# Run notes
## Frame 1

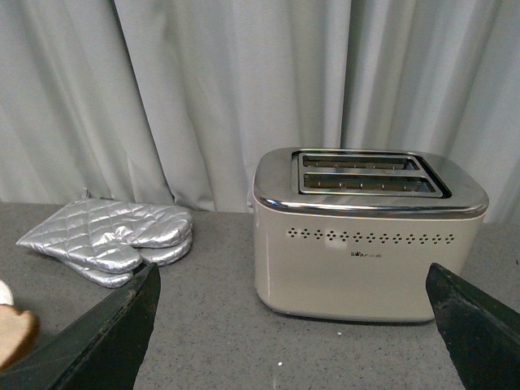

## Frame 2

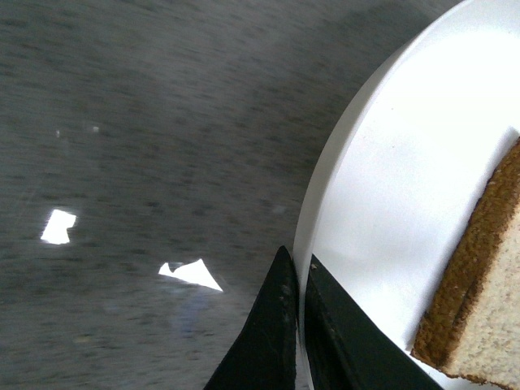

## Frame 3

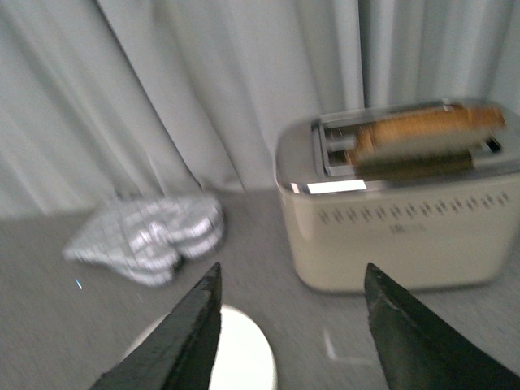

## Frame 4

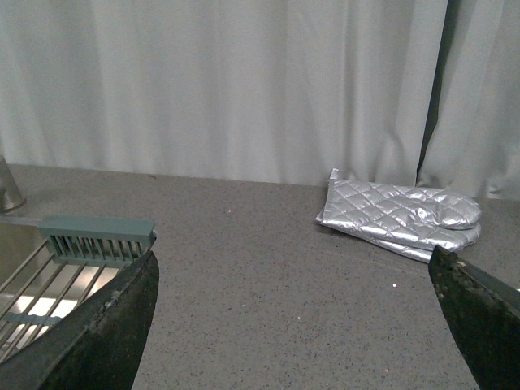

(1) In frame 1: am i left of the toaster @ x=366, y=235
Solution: yes
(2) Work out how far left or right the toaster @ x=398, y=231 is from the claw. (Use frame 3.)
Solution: 12.6 cm to the right
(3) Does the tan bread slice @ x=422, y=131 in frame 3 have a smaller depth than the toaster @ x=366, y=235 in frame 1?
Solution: yes
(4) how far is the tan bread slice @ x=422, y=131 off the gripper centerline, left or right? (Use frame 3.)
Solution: 11.8 cm to the right
